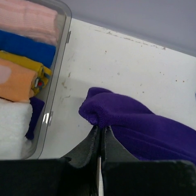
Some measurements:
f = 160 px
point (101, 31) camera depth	554 millimetres.
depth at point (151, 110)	538 millimetres.
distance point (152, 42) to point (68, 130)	450 millimetres.
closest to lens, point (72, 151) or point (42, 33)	Point (72, 151).
